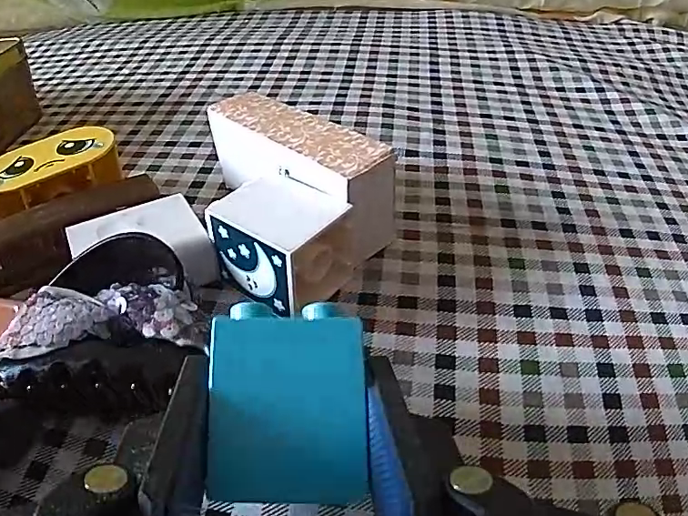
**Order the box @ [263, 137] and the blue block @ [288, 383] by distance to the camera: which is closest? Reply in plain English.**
In the depth comparison of the box @ [263, 137] and the blue block @ [288, 383], the closer one is the blue block.

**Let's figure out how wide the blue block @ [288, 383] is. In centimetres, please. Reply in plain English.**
In reality, the blue block @ [288, 383] is 3.0 centimeters wide.

